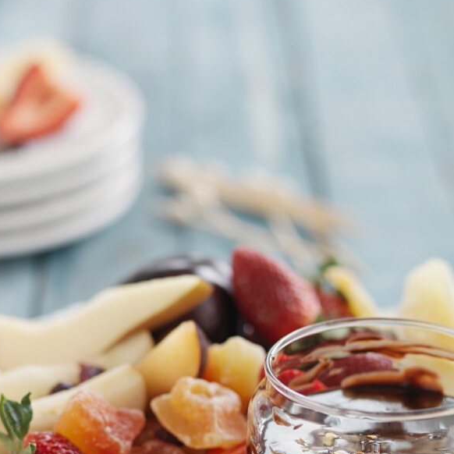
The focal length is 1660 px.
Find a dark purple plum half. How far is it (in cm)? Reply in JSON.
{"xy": [209, 308], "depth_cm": 58.0}
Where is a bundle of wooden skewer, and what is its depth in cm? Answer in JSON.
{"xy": [260, 203], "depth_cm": 81.1}
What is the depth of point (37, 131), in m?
0.791
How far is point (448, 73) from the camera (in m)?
1.006
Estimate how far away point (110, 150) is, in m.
0.771
